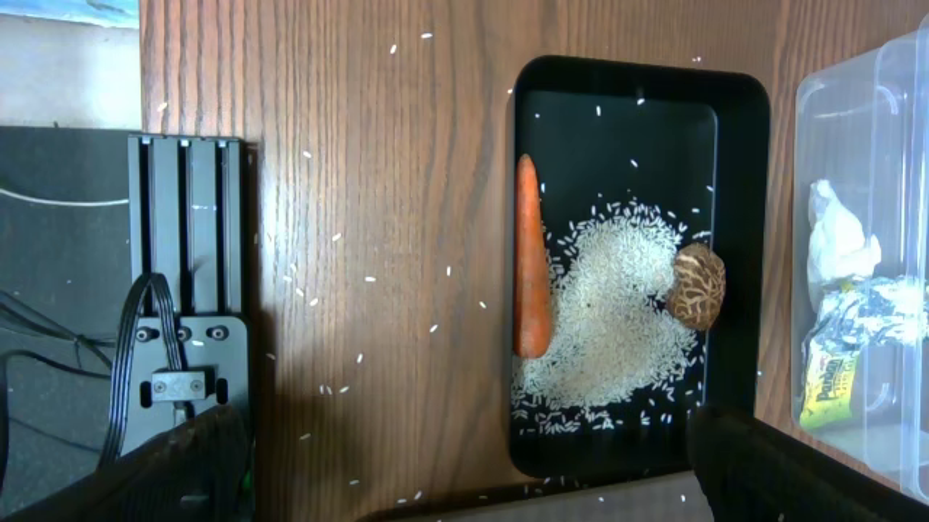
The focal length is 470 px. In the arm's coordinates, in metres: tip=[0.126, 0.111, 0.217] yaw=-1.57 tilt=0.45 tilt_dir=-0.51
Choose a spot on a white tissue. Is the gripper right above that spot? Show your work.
White tissue: at (844, 258)
Spot straight below the gripper: (388, 288)
Error right in the picture ≈ 0.346 m
Error up in the picture ≈ 0.022 m
Picture right, in the arm's axes = (cos(yaw), sin(yaw)) = (cos(-1.57), sin(-1.57)) = (0.001, -1.000)
Picture up, in the arm's axes = (-sin(yaw), cos(yaw)) = (1.000, 0.001)
Move = error right * picture right + error up * picture up = 0.346 * (0.001, -1.000) + 0.022 * (1.000, 0.001) = (0.022, -0.346) m
Goal = tip + move = (0.126, 0.111) + (0.022, -0.346) = (0.148, -0.235) m
Distance to move = sqrt(0.022^2 + (-0.346)^2) = 0.347 m
Lined up (within 0.02 m)? 0.347 >= 0.02, so no
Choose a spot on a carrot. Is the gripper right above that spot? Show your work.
Carrot: at (533, 299)
Spot straight below the gripper: (388, 288)
Error right in the picture ≈ 0.091 m
Error up in the picture ≈ -0.004 m
Picture right, in the arm's axes = (cos(yaw), sin(yaw)) = (cos(-1.57), sin(-1.57)) = (0.001, -1.000)
Picture up, in the arm's axes = (-sin(yaw), cos(yaw)) = (1.000, 0.001)
Move = error right * picture right + error up * picture up = 0.091 * (0.001, -1.000) + (-0.004) * (1.000, 0.001) = (-0.004, -0.091) m
Goal = tip + move = (0.126, 0.111) + (-0.004, -0.091) = (0.122, 0.020) m
Distance to move = sqrt((-0.004)^2 + (-0.091)^2) = 0.091 m
Lined up (within 0.02 m)? 0.091 >= 0.02, so no
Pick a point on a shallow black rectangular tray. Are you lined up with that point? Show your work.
Shallow black rectangular tray: at (691, 132)
Spot straight below the gripper: (388, 288)
Error right in the picture ≈ 0.222 m
Error up in the picture ≈ 0.115 m
Picture right, in the arm's axes = (cos(yaw), sin(yaw)) = (cos(-1.57), sin(-1.57)) = (0.001, -1.000)
Picture up, in the arm's axes = (-sin(yaw), cos(yaw)) = (1.000, 0.001)
Move = error right * picture right + error up * picture up = 0.222 * (0.001, -1.000) + 0.115 * (1.000, 0.001) = (0.115, -0.222) m
Goal = tip + move = (0.126, 0.111) + (0.115, -0.222) = (0.241, -0.111) m
Distance to move = sqrt(0.115^2 + (-0.222)^2) = 0.250 m
Lined up (within 0.02 m)? 0.250 >= 0.02, so no
